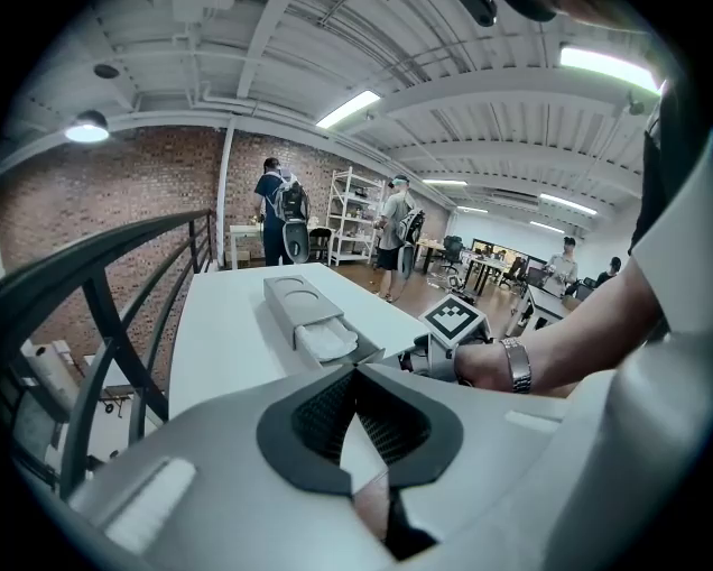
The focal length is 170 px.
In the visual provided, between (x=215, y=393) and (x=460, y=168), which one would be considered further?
(x=460, y=168)

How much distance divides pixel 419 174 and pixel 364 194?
244.5 centimetres

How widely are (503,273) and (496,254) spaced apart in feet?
2.227

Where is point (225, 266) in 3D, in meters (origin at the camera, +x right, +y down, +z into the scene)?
(-2.147, -0.309, 2.366)

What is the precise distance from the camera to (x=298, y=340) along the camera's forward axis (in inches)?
10.95

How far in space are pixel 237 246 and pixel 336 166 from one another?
244.4cm

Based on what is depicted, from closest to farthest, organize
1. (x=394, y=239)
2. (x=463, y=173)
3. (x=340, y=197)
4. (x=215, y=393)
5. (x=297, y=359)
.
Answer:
(x=215, y=393) → (x=297, y=359) → (x=394, y=239) → (x=340, y=197) → (x=463, y=173)

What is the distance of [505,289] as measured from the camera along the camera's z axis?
4086 millimetres

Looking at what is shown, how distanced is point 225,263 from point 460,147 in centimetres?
451.0

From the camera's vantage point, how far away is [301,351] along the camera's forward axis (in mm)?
282

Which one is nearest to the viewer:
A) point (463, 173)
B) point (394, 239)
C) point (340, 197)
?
point (394, 239)

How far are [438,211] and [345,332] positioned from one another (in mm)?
6407

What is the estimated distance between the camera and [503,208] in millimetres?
4056

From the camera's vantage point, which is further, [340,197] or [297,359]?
[340,197]

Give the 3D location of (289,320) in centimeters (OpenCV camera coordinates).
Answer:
(-12.1, 6.3, 29.2)

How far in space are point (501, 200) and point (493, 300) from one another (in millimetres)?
3098

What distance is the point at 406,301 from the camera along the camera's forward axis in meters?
2.392

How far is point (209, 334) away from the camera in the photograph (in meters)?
0.286

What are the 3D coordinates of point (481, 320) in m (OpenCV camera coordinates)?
(0.148, 0.042, 0.173)

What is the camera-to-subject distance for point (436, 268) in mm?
4794

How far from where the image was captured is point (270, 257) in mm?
1617

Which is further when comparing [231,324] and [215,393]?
[231,324]

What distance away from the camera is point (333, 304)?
36.2cm
